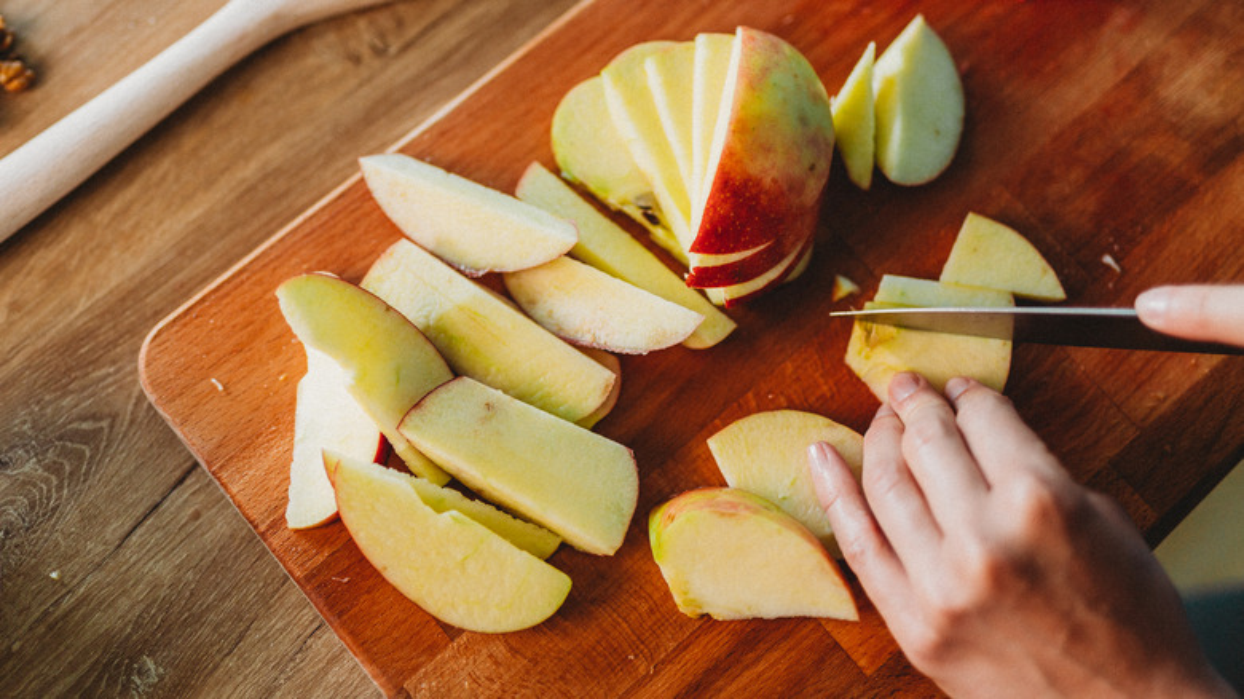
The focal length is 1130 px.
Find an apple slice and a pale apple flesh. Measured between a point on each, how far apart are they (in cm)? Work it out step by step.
Apple slice: pixel (487, 334), depth ≈ 31.0 cm
Pale apple flesh: pixel (444, 554), depth ≈ 29.0 cm
Offset in the image plane ≈ 5.8 cm
Depth offset = 31.0 - 29.0 = 2.0 cm
Total distance = √(offset in the image plane² + depth offset²) = √(5.8² + 2.0²) = 6.1 cm
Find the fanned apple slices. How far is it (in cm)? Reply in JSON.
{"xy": [708, 152], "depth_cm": 30.4}
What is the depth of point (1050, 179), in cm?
32.8
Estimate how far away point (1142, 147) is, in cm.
32.8
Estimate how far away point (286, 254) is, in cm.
32.2
